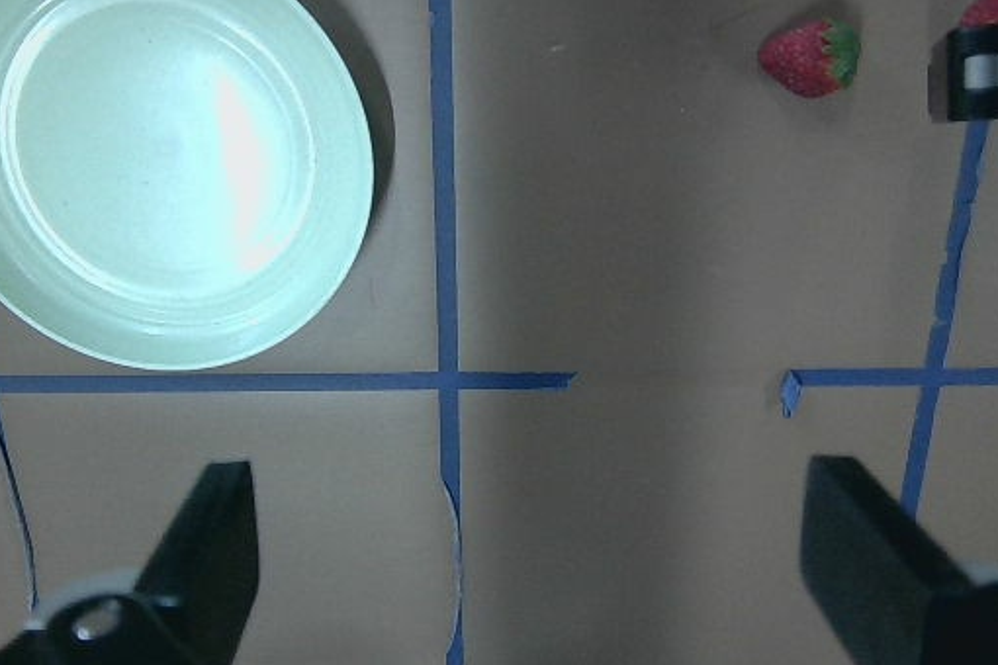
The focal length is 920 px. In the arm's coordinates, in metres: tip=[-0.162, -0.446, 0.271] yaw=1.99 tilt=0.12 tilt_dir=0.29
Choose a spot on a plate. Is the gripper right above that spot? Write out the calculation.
Plate: pixel (147, 145)
Going straight down, the gripper lands at: (508, 150)
Offset right in the picture ≈ -0.164 m
Offset up in the picture ≈ 0.006 m
Picture right, in the arm's axes = (cos(yaw), sin(yaw)) = (cos(1.99), sin(1.99)) = (-0.407, 0.913)
Picture up, in the arm's axes = (-sin(yaw), cos(yaw)) = (-0.913, -0.407)
Move = offset right × picture right + offset up × picture up = -0.164 × (-0.407, 0.913) + 0.006 × (-0.913, -0.407) = (0.061, -0.152) m
New position = tip + move = (-0.162, -0.446) + (0.061, -0.152) = (-0.101, -0.598) m
Distance to move = √(0.061² + (-0.152)²) = 0.164 m
Lined up (within 0.02 m)? 0.164 ≥ 0.02, so no
